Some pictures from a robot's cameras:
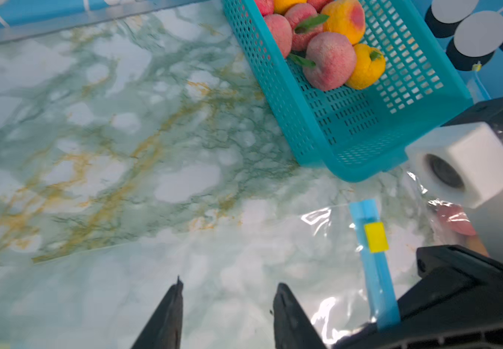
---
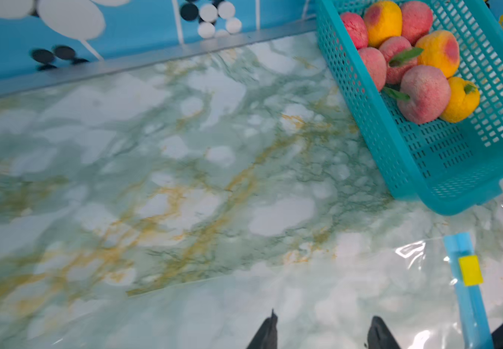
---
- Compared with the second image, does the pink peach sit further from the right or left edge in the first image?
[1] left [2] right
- 2
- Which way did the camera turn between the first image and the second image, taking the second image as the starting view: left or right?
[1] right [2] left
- 1
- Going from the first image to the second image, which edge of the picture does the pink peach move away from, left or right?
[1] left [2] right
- 1
